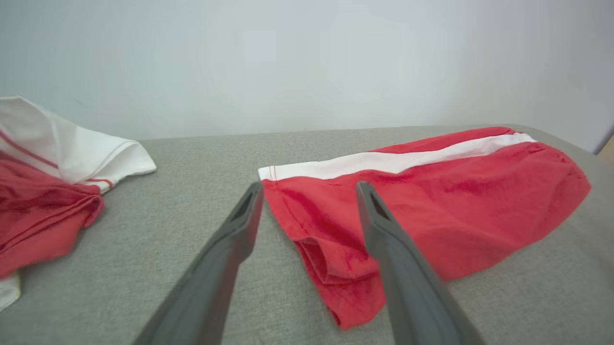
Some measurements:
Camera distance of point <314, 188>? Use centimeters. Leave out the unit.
21.3
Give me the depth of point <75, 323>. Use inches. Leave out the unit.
5.2
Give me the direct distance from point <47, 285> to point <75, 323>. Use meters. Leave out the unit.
0.041
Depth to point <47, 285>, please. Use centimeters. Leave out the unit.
14.8
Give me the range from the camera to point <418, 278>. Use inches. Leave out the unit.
2.5
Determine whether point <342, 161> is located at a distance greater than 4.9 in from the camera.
Yes.
